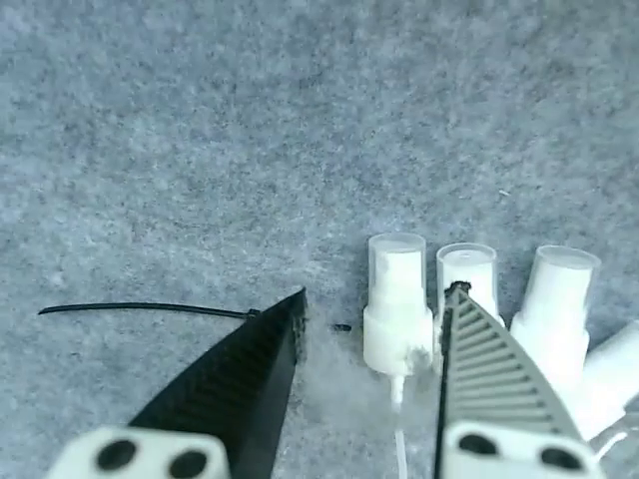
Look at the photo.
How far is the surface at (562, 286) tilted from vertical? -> 54 deg
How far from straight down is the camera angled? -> 22 deg
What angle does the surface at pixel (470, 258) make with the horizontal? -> 85 deg
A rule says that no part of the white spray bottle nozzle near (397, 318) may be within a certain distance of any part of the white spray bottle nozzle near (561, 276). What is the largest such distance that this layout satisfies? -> 1 in
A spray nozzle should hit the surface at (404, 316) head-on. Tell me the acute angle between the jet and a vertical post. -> 18 deg
